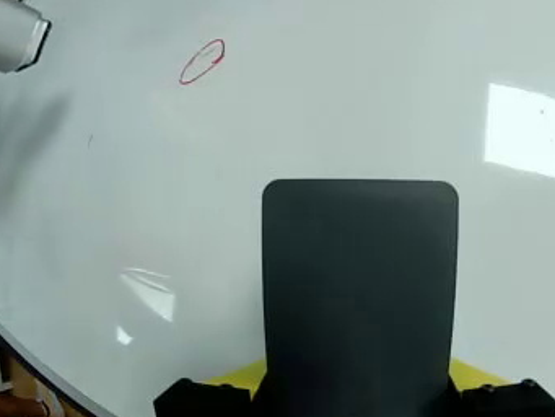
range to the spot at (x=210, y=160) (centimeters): 22.7
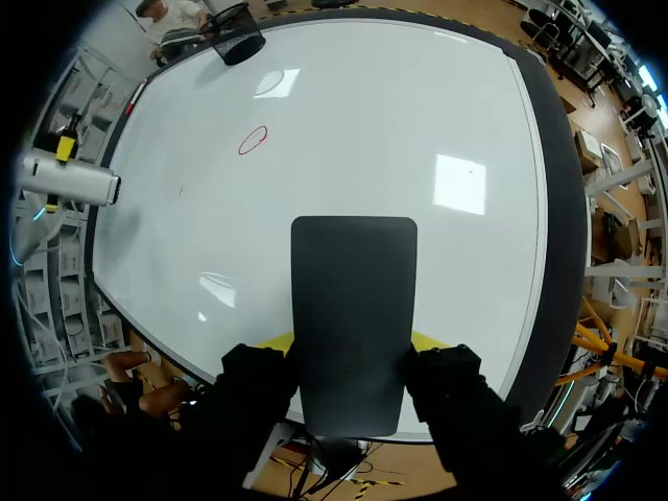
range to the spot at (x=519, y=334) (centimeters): 17.0
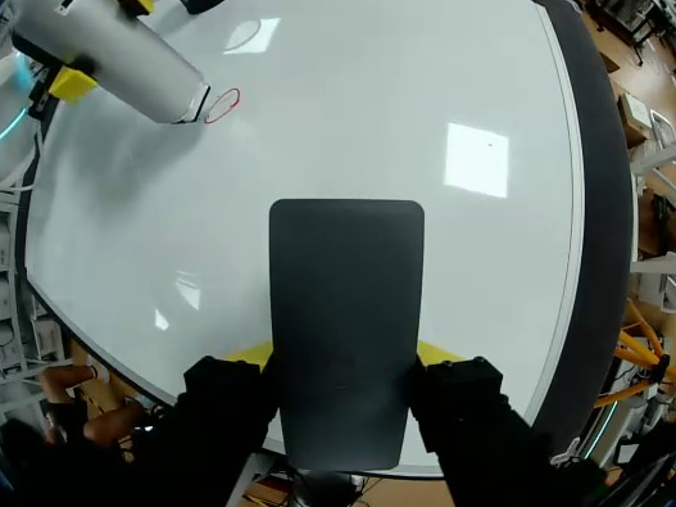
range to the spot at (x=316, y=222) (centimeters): 8.4
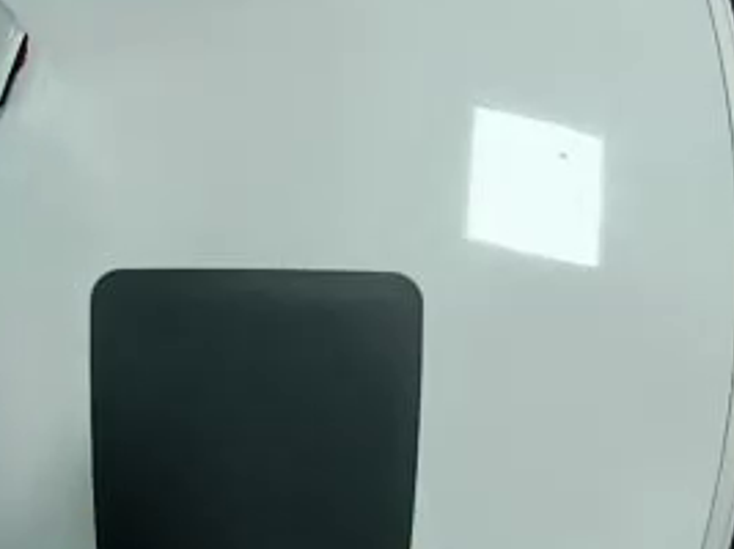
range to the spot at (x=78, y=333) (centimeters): 18.6
